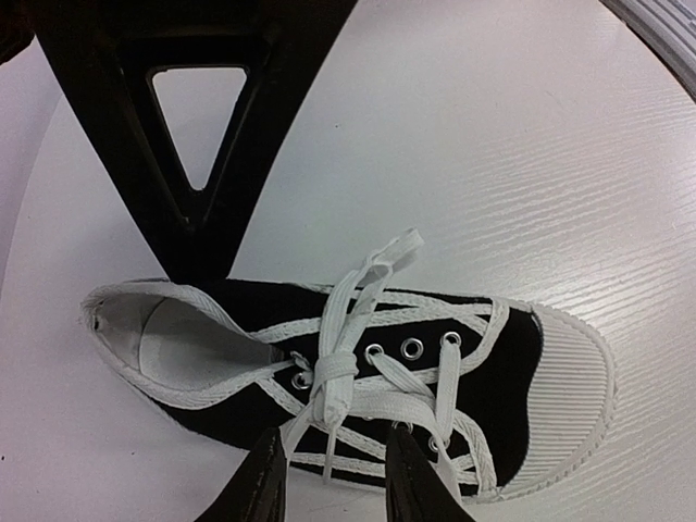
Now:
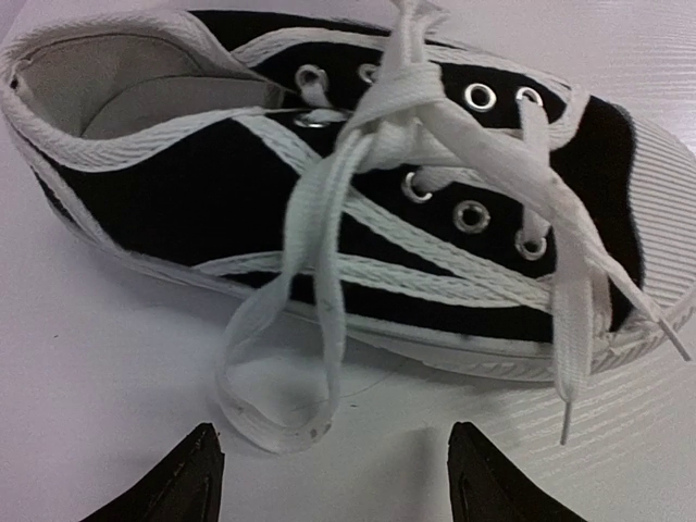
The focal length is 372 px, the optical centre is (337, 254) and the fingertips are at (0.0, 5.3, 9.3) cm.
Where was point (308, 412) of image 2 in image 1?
[320, 512]
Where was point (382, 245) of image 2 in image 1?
[346, 448]
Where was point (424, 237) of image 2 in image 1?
[371, 442]
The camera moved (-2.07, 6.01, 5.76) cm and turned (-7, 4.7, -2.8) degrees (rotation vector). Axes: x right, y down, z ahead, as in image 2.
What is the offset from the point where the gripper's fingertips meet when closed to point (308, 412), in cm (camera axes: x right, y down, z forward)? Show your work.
Match in image 1: (320, 512)
Lens distortion: too large to triangulate
Depth by eye: about 11.6 cm
Right of the camera: about -1.0 cm
Down from the camera: about 5.2 cm
Offset = (right, down, depth) - fingertips = (-1.0, 5.2, 11.6) - (0.0, 5.3, 9.3) = (-1.0, -0.1, 2.3) cm
Would the fingertips close on that exact spot? no
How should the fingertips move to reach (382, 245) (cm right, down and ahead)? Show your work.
Match in image 1: (346, 448)
Lens distortion: too large to triangulate
Depth by eye: about 8.1 cm
Right of the camera = (x - centre x) * depth / focal length = (382 - 337) * 8.1 / 372 = 1.0 cm
Down from the camera = (y - centre y) * depth / focal length = (245 - 254) * 8.1 / 372 = -0.2 cm
Offset = (right, down, depth) - fingertips = (1.0, -0.2, 8.1) - (0.0, 5.3, 9.3) = (1.0, -5.5, -1.2) cm
Would the fingertips close on that exact spot? no
